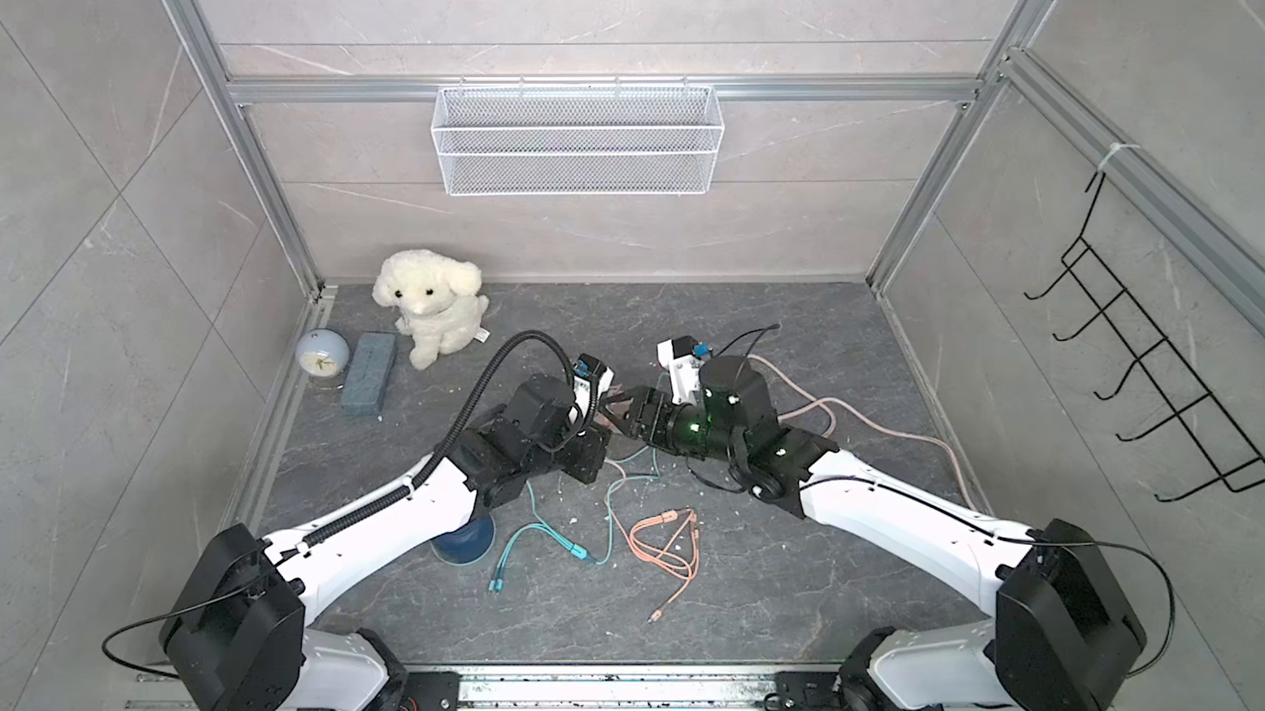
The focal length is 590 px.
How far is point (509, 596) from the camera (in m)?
0.842
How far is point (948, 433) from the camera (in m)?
1.064
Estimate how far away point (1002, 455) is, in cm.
94.2
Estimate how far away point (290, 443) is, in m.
1.001
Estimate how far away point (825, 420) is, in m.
1.024
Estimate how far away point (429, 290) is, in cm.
97.6
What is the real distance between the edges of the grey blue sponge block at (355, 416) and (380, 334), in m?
0.161
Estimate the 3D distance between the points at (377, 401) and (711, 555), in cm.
59.8
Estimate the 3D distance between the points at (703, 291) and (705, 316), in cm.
7.0
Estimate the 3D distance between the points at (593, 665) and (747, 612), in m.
0.226
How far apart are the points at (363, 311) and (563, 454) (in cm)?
65.9
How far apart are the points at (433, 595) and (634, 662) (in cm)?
29.2
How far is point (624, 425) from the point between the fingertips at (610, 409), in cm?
7.9
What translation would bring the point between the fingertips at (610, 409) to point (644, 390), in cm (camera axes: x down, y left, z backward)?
-3.4, -3.5, 8.2
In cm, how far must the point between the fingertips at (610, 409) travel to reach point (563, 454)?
13.4
